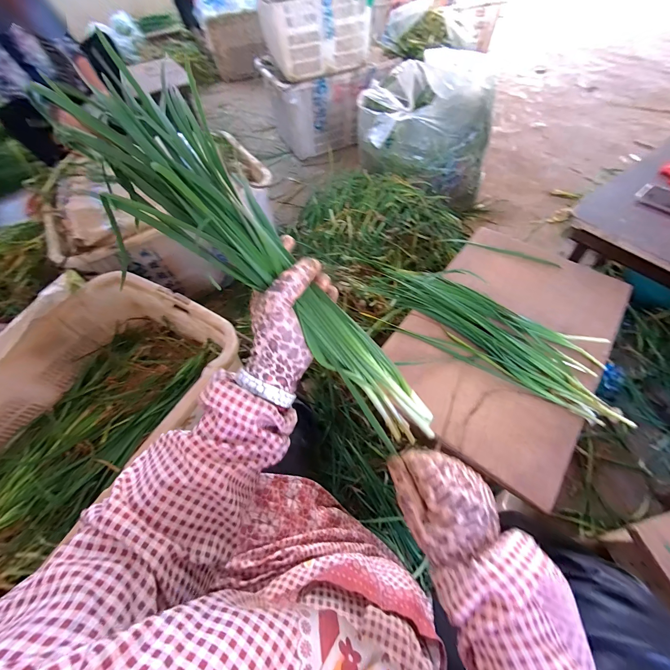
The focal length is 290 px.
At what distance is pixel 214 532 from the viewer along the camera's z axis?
10.69 inches

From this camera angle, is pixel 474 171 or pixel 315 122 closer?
pixel 474 171

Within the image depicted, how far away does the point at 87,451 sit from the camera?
669mm

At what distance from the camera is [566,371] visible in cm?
52.1

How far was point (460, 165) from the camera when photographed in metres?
1.142

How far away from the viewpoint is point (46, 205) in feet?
2.971

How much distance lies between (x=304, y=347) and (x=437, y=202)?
0.977 metres

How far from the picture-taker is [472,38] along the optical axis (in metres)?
1.406

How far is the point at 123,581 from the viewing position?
0.210 m

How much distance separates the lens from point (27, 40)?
45.17 inches

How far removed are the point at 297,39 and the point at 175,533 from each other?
159.7cm

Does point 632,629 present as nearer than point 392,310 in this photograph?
Yes

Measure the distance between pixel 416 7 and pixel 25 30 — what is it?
1.699 meters

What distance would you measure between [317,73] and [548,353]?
4.850 feet

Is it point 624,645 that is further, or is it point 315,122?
point 315,122

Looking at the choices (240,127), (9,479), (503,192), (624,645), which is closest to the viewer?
(624,645)

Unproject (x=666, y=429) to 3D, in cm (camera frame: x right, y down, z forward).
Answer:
(89.8, 25.7, 79.6)

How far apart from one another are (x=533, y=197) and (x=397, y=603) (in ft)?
5.540

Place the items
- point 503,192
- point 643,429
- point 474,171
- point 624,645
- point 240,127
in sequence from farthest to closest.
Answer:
point 240,127 → point 503,192 → point 474,171 → point 643,429 → point 624,645

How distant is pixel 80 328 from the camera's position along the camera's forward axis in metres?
0.753

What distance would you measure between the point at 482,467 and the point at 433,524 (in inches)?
10.49

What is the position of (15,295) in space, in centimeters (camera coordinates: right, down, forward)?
(-112.3, -14.0, 103.3)

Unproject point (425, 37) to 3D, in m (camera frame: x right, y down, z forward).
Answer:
(0.436, -1.435, 1.417)
